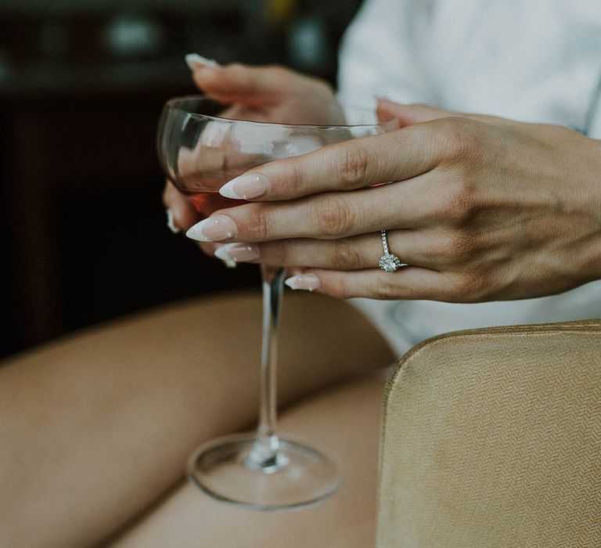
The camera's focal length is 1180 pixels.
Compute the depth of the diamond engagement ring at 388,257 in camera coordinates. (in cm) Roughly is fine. 44 cm
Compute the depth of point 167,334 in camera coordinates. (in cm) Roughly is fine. 58 cm
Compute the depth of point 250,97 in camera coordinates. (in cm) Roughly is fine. 54 cm
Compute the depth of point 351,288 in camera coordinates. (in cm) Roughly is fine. 46 cm
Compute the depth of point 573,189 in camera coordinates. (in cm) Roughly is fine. 44 cm
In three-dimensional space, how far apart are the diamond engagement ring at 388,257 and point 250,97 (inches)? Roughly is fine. 5 in
